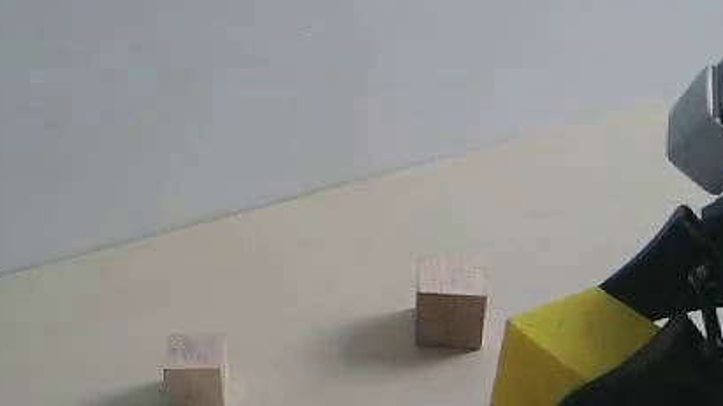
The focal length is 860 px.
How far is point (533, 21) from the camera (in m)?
0.86
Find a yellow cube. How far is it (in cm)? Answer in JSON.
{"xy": [562, 343], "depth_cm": 39.4}
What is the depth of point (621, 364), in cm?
37.1
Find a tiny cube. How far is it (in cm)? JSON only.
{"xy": [194, 361], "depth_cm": 57.5}
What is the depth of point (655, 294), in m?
0.40
